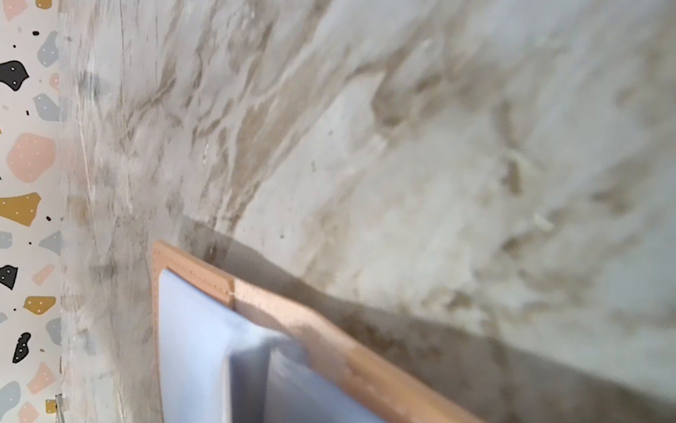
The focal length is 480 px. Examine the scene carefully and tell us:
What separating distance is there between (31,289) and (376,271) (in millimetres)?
643

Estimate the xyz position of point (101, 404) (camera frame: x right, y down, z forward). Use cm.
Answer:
(-16.2, 12.4, 29.3)

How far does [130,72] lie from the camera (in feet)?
0.745

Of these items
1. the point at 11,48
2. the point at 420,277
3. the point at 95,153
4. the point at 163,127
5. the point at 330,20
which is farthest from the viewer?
the point at 11,48

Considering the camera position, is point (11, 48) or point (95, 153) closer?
point (95, 153)

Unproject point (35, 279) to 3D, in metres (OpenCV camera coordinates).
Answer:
(-0.403, 0.080, 0.568)

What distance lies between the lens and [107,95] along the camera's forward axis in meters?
0.275

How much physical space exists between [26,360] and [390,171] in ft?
2.232

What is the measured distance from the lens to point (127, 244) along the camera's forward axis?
228 mm

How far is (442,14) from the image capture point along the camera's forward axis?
0.075m

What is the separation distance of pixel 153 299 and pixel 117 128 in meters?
0.115

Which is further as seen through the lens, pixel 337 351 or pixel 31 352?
pixel 31 352

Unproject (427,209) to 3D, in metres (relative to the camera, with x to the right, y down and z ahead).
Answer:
(0.012, 0.000, 0.074)

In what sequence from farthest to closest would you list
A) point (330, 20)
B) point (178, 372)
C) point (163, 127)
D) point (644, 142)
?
point (163, 127)
point (178, 372)
point (330, 20)
point (644, 142)

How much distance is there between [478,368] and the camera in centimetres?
6.5

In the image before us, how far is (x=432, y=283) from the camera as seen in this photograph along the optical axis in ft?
0.238

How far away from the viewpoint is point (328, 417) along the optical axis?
0.079m

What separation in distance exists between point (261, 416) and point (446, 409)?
0.144 feet

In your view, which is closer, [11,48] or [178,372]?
[178,372]

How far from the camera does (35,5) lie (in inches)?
21.68

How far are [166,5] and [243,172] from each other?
93 millimetres

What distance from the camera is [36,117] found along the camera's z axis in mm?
558

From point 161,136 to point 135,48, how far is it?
61 millimetres
